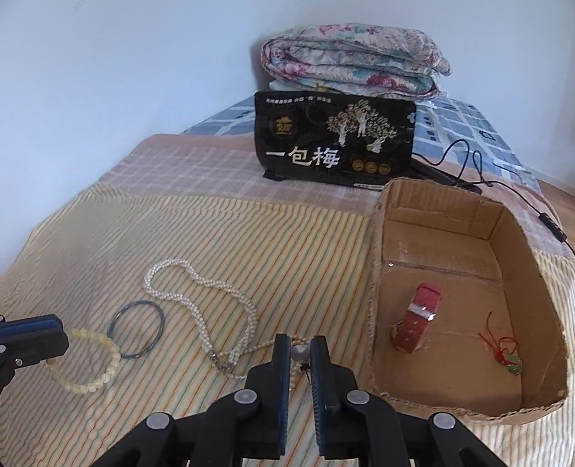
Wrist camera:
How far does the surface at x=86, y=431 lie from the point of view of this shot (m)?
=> 0.159 m
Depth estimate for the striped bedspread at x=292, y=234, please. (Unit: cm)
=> 34.2 cm
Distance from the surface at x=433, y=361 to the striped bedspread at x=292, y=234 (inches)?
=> 8.4 in
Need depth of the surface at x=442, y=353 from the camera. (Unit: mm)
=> 202 mm
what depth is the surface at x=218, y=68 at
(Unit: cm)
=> 86.1 cm
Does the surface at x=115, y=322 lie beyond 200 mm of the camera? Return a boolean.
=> True
